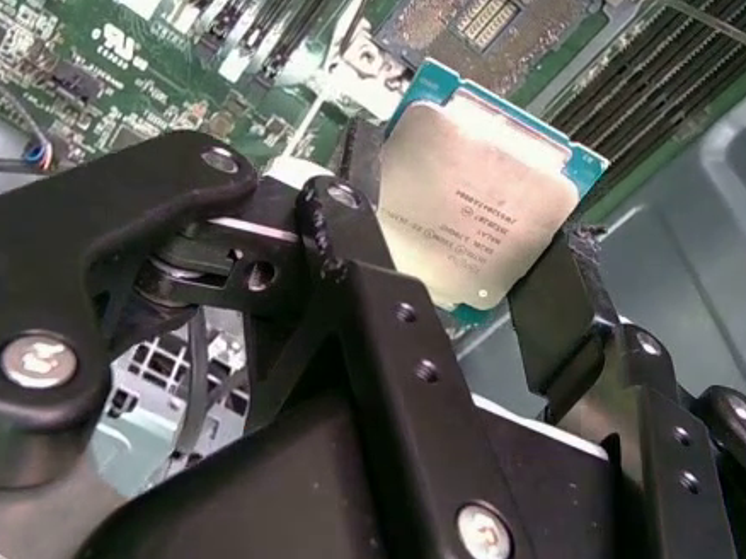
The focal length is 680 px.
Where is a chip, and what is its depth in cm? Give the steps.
Pixel: (476, 215)
Endpoints: (382, 149), (546, 246)
Size in pixels = √((546 - 382)² + (246 - 149)²) = 191 px
True size ≈ 4.2 cm
Distance = focal length × true size / size in pixels = 680 × 4.2 / 191 = 15.0 cm
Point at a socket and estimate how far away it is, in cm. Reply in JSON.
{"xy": [486, 2], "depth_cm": 22.1}
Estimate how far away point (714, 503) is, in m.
0.085
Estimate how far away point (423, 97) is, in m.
0.134
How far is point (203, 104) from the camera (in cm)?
24.6
